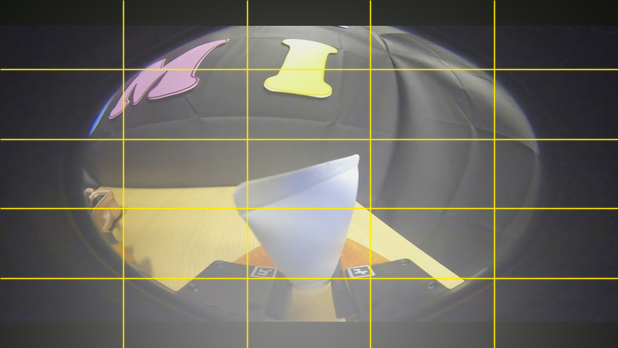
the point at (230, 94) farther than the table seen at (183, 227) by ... 6.4 cm
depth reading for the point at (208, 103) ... 25.2 cm
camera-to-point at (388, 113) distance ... 44.6 cm
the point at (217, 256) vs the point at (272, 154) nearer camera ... the point at (217, 256)
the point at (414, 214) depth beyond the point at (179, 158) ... 21.1 cm
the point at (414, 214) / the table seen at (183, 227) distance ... 72.2 cm
